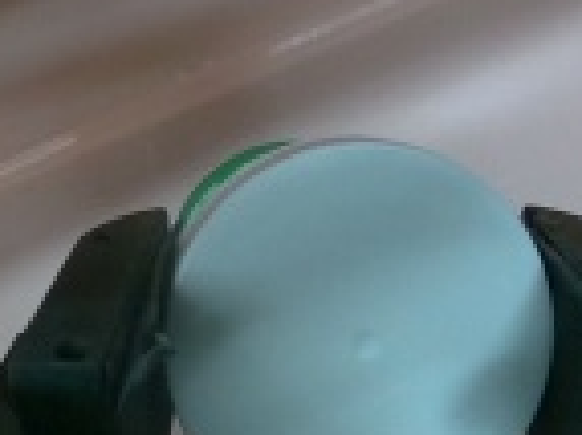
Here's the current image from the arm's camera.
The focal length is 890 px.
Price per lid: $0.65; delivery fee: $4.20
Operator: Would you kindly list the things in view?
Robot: In view are a round object with a flat face and a green strip at its edge, two dark gripper jaws, and a blurry surface behind them.
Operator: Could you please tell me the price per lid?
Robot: $0.65 per lid
Operator: distance from camera to the pale round cap located at column 356, row 327? Reply in plain English.
Robot: 9.0 centimeters or so.
Operator: What depth does the camera see the point at column 291, row 392 at? Reply in plain English.
Robot: The camera is 8.9 centimeters from the point at column 291, row 392.
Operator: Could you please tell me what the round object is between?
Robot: The round object is between the two jaws of the gripper.
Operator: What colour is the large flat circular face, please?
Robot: It is pale blue.
